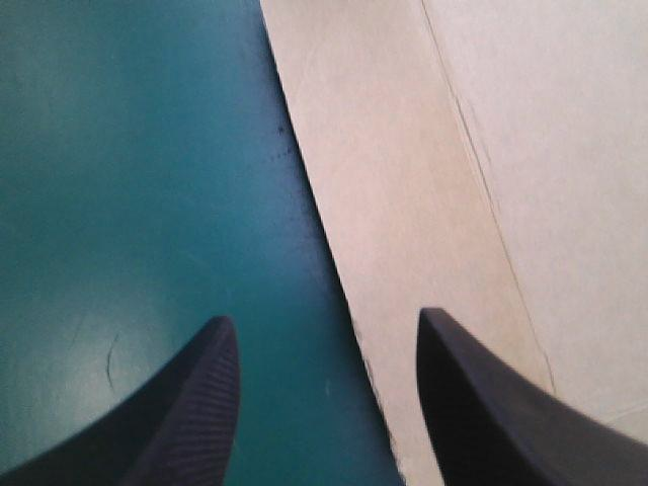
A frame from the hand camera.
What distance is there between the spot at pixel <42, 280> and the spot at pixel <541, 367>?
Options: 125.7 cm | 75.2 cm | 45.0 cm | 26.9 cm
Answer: 26.9 cm
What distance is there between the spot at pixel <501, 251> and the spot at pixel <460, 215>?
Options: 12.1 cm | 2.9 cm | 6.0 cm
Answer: 2.9 cm
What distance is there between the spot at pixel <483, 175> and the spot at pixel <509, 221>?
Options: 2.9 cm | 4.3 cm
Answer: 2.9 cm
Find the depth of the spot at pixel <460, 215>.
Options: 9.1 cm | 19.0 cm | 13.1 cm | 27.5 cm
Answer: 27.5 cm
